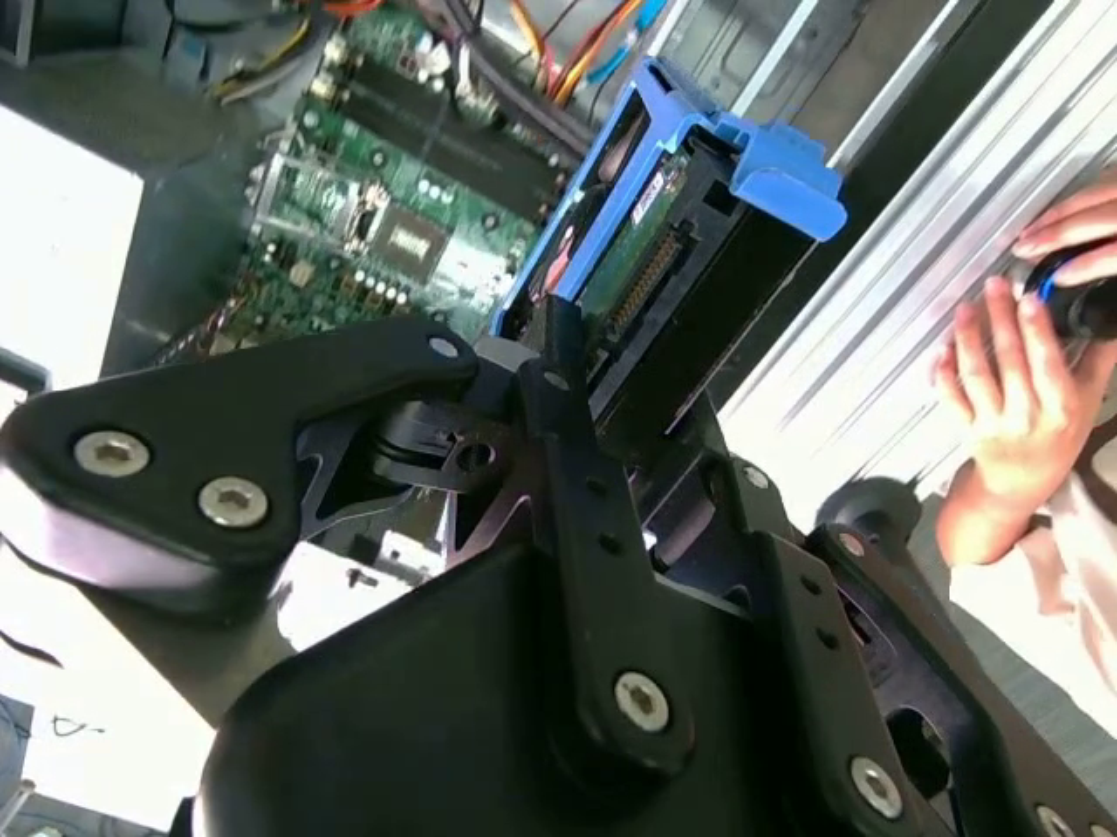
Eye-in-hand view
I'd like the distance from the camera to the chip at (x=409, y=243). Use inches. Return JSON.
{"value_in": 17.0}
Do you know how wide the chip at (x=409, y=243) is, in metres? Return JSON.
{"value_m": 0.042}
